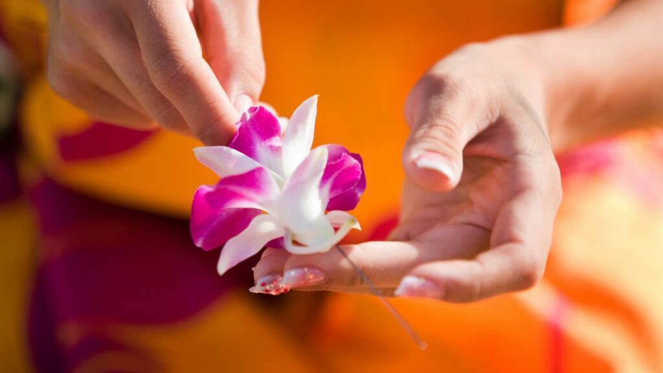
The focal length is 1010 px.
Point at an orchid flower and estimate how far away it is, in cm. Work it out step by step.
Position in the image: (276, 189)
Endpoints: (191, 223), (358, 156)
Span in pixels = √((358 − 191)² + (223 − 156)²) = 180 px
Physical span ≈ 6.1 cm
Depth = focal length × physical span ÷ span in pixels = 1010 × 6.1 ÷ 180 = 34.2 cm
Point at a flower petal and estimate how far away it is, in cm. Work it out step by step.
Position in the image: (305, 201)
Endpoints: (304, 244), (311, 152)
Span in pixels = √((311 − 304)² + (244 − 152)²) = 92 px
Physical span ≈ 3.0 cm
Depth = focal length × physical span ÷ span in pixels = 1010 × 3.0 ÷ 92 = 32.9 cm
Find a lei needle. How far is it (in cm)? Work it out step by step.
Position in the image: (386, 302)
Endpoints: (335, 245), (425, 348)
Span in pixels = √((425 − 335)² + (348 − 245)²) = 137 px
Physical span ≈ 4.9 cm
Depth = focal length × physical span ÷ span in pixels = 1010 × 4.9 ÷ 137 = 36.1 cm
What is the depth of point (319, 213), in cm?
33.8
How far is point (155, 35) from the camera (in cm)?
35.6
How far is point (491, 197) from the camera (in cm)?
37.9
